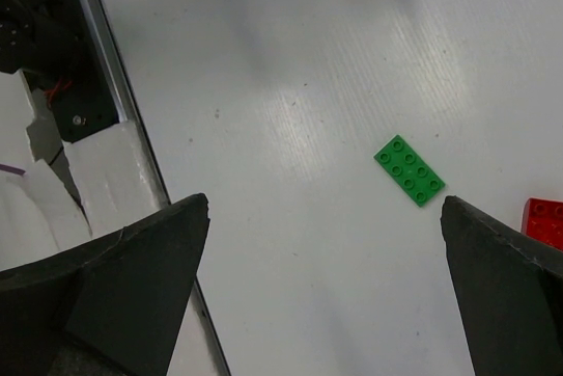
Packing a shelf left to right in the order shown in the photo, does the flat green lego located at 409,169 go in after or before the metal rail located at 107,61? After
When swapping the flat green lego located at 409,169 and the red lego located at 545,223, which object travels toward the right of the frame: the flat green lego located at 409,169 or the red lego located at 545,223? The flat green lego
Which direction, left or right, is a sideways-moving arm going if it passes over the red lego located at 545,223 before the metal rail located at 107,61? Left
